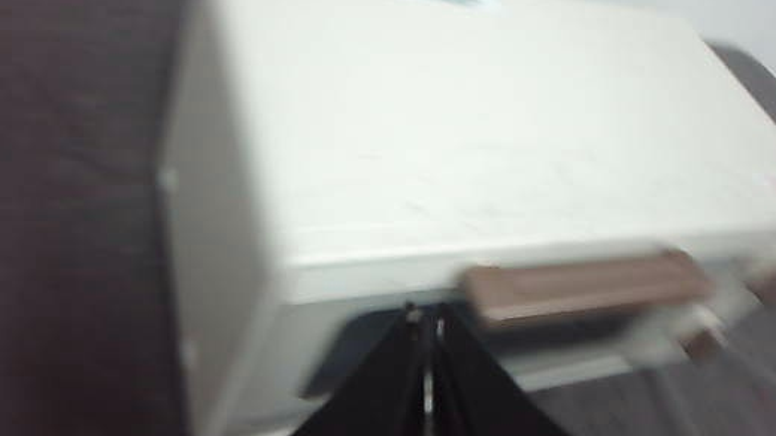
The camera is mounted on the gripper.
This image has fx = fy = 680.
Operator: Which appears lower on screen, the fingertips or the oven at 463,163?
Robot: the fingertips
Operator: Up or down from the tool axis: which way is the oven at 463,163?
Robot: down
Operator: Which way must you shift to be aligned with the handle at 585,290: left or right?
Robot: right
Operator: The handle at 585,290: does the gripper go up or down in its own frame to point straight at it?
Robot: down
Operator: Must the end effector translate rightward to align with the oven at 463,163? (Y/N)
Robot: Y
